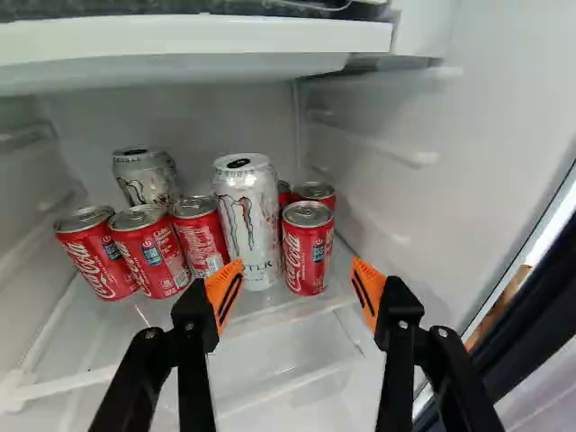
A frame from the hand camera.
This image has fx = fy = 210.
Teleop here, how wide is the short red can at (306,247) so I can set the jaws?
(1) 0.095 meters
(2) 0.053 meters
2
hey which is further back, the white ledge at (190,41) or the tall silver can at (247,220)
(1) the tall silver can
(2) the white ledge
1
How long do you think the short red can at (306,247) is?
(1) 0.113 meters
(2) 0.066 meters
1
